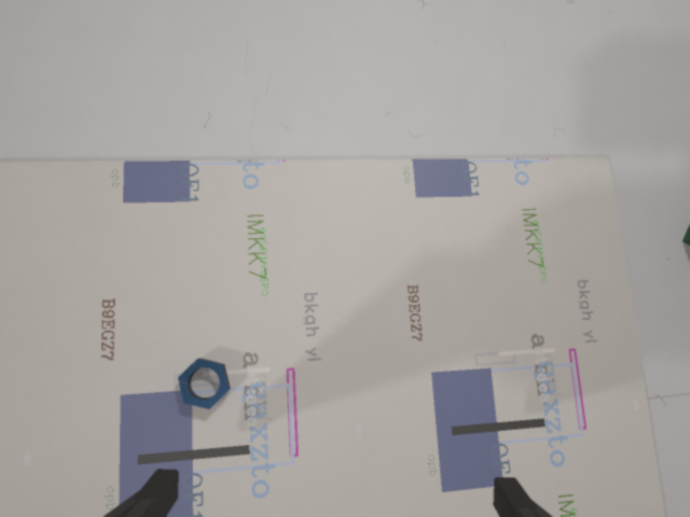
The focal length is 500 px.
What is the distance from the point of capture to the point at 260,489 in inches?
5.72

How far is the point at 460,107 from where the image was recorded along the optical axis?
0.191 metres

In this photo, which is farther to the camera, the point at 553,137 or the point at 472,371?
the point at 553,137

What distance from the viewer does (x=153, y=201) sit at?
156 millimetres

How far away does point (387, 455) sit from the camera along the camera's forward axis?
5.99 inches

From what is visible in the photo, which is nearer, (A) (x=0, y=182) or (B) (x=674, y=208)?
(A) (x=0, y=182)

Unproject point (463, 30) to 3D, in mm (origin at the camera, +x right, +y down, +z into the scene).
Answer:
(47, -90, 197)

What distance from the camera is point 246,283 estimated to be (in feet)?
0.509

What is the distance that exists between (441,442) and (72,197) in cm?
13.6

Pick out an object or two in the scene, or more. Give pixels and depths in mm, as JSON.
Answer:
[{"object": "book", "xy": [320, 337], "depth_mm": 155}, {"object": "nut", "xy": [189, 391], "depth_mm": 141}]

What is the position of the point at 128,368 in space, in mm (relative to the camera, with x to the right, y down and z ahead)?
(-63, 32, 146)

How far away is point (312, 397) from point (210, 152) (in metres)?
0.090

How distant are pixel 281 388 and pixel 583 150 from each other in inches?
5.74

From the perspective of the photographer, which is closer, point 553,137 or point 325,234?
point 325,234

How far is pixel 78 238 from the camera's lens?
15.0 cm

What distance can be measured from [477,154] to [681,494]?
141mm

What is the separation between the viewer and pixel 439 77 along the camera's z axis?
0.192m

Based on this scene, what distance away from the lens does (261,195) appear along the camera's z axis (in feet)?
0.527
